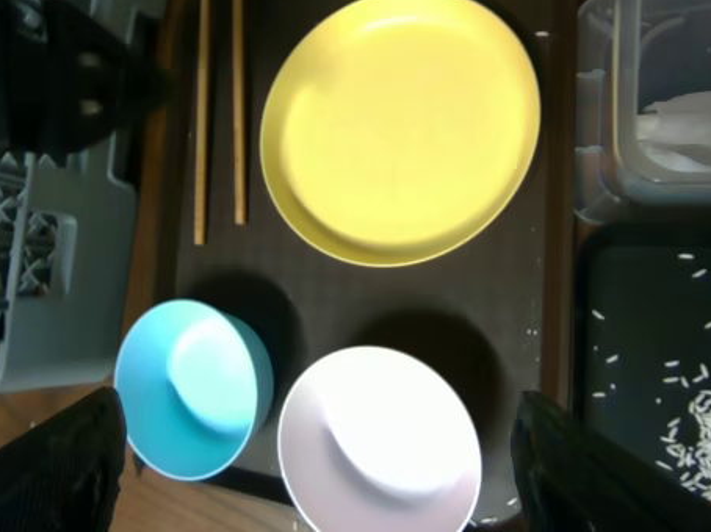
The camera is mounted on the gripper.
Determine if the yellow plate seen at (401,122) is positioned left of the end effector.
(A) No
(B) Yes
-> (A) No
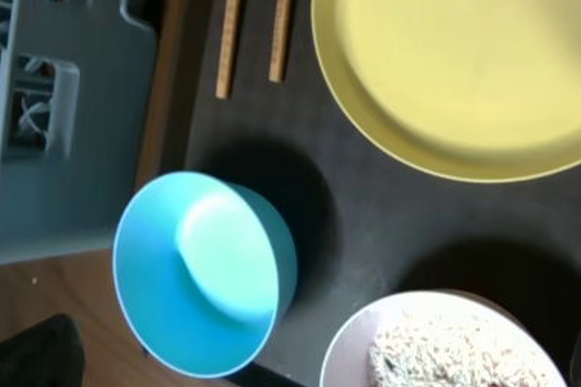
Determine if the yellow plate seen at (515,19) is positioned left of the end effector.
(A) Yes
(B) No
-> (B) No
